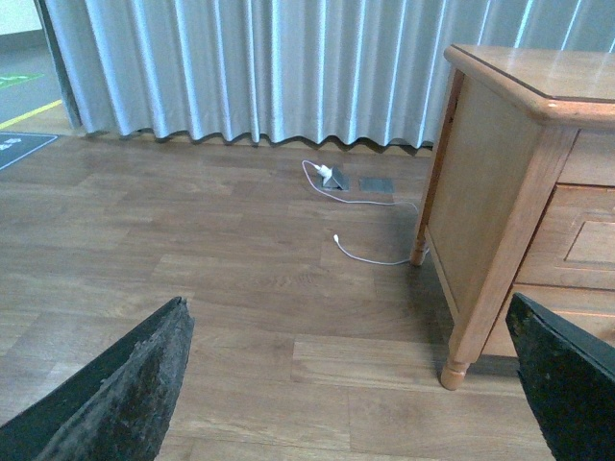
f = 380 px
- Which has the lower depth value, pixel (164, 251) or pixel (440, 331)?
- Pixel (440, 331).
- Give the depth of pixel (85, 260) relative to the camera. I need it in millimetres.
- 970 millimetres.
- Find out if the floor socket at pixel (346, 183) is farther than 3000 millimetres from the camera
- No.
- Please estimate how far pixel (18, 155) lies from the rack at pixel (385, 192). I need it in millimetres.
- Rack not visible.
